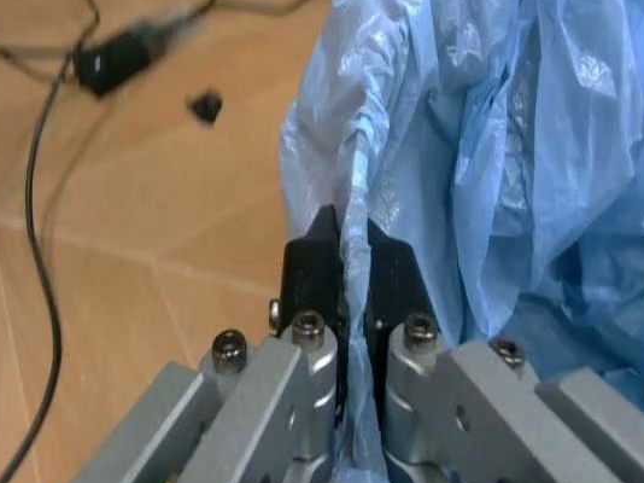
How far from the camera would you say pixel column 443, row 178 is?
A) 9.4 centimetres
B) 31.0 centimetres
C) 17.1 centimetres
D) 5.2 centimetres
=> C
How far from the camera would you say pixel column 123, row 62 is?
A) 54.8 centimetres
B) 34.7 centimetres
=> A
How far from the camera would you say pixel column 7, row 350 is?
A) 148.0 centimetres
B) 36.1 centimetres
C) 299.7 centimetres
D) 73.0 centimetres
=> B
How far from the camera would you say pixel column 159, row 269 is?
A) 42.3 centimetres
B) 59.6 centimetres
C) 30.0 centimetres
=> A
